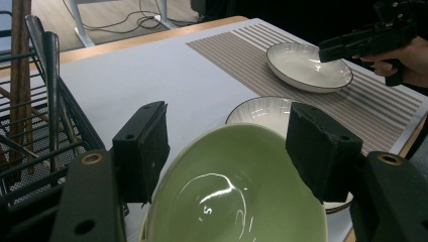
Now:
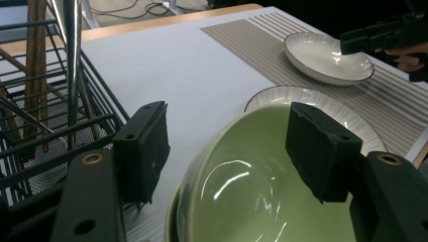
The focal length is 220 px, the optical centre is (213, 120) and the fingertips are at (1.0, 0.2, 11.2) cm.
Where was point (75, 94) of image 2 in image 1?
[55, 119]
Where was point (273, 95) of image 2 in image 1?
[254, 106]
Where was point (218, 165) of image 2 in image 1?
[193, 180]
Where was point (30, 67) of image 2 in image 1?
[15, 93]
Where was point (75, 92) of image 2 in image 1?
[55, 117]
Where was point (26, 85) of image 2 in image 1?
[11, 111]
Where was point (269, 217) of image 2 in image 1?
[242, 227]
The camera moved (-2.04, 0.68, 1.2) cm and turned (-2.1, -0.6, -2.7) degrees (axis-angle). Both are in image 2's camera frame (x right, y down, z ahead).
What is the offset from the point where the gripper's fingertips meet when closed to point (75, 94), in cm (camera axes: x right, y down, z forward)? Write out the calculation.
Same point in image 1: (55, 119)
Lens distortion: small
With the camera's turn undone = (55, 119) rotated by (2.1, 0.6, 2.7) degrees = (59, 104)
Shift in x = 59 - 75 = -16 px
Pixels from centre = 59 - 213 = -154 px
Depth = (focal length · move right - pixels from centre · move ahead) / shift = (220 · (-2.04) - (-154) · 1.2) / (-16) = (-448.8 - (-184.8)) / (-16) = -264 / (-16) = 16.5 cm
Right of the camera ≈ -10.5 cm
Down from the camera ≈ -2.0 cm
Offset = (right, down, depth) - fingertips = (-10.5, -2.0, 16.5) - (1.0, 0.2, 11.2) = (-11.5, -2.2, 5.3) cm
Between the fingers? no
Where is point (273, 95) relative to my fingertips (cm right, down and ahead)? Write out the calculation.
Same point in image 1: (254, 106)
Lens distortion: small
With the camera's turn undone = (254, 106) rotated by (2.1, 0.6, 2.7) degrees = (257, 100)
Shift in x = 257 - 273 = -16 px
Pixels from centre = 257 - 213 = 44 px
Depth = (focal length · move right - pixels from centre · move ahead) / shift = (220 · (-2.04) - 44 · 1.2) / (-16) = (-448.8 - 52.8) / (-16) = -501.6 / (-16) = 31.4 cm
Right of the camera = (x - centre x) · depth / focal length = (273 - 213) · 31.4 / 220 = 8.6 cm
Down from the camera = (y - centre y) · depth / focal length = (95 - 120) · 31.4 / 220 = -3.6 cm
Offset = (right, down, depth) - fingertips = (8.6, -3.6, 31.4) - (1.0, 0.2, 11.2) = (7.6, -3.8, 20.2) cm
Between the fingers? no
